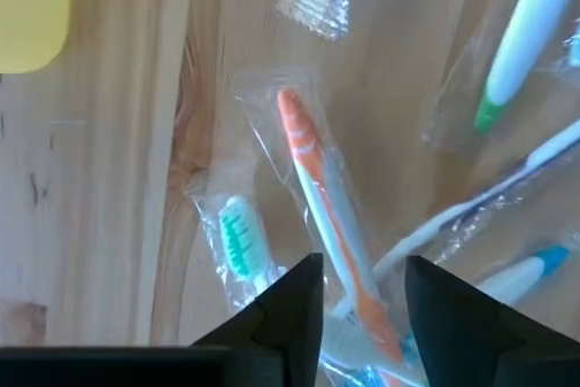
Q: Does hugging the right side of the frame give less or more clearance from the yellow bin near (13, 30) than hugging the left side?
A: More.
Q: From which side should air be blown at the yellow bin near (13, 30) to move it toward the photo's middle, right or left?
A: Left.
